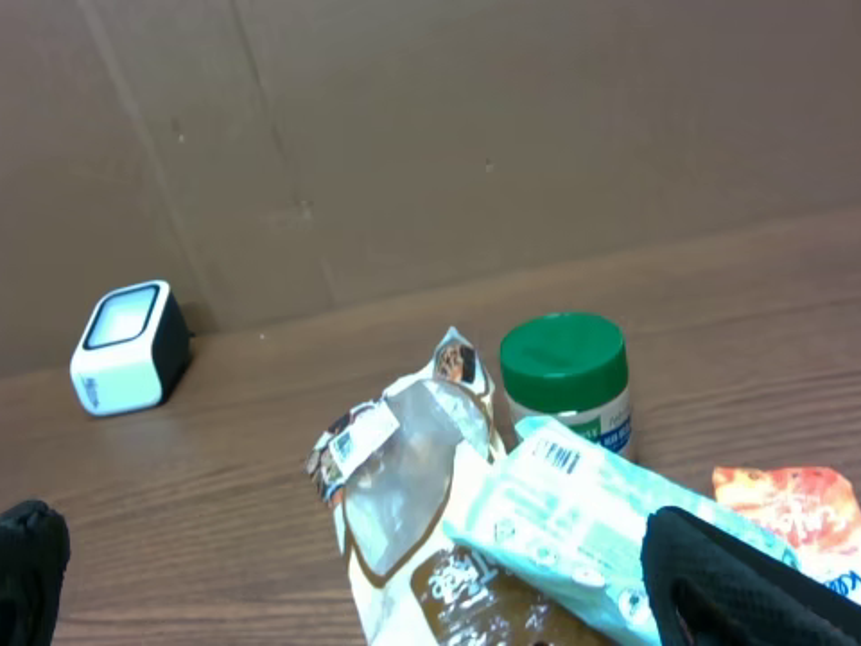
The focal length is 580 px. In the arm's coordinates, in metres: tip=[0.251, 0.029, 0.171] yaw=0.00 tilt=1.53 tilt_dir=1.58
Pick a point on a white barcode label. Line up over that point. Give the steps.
White barcode label: pixel (373, 427)
Going straight down, the gripper lands: below the picture
Gap right in the picture ≈ -0.039 m
Gap up in the picture ≈ 0.237 m
Picture right, in the arm's axes = (cos(yaw), sin(yaw)) = (cos(0.00), sin(0.00)) = (1.000, 0.000)
Picture up, in the arm's axes = (-sin(yaw), cos(yaw)) = (0.000, 1.000)
Move = gap right · picture right + gap up · picture up = -0.039 · (1.000, 0.000) + 0.237 · (0.000, 1.000) = (-0.039, 0.237) m
Goal = tip + move = (0.251, 0.029) + (-0.039, 0.237) = (0.212, 0.266) m
Length of the move = √((-0.039)² + 0.237²) = 0.240 m
Lined up to begin with (within 0.02 m)? 0.240 ≥ 0.02, so no
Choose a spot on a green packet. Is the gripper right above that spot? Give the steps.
Green packet: pixel (564, 505)
Going straight down, the gripper lands: below the picture
Gap right in the picture ≈ 0.051 m
Gap up in the picture ≈ 0.117 m
Picture right, in the arm's axes = (cos(yaw), sin(yaw)) = (cos(0.00), sin(0.00)) = (1.000, 0.000)
Picture up, in the arm's axes = (-sin(yaw), cos(yaw)) = (0.000, 1.000)
Move = gap right · picture right + gap up · picture up = 0.051 · (1.000, 0.000) + 0.117 · (0.000, 1.000) = (0.051, 0.117) m
Goal = tip + move = (0.251, 0.029) + (0.051, 0.117) = (0.302, 0.146) m
Length of the move = √(0.051² + 0.117²) = 0.128 m
Lined up (within 0.02 m)? 0.128 ≥ 0.02, so no
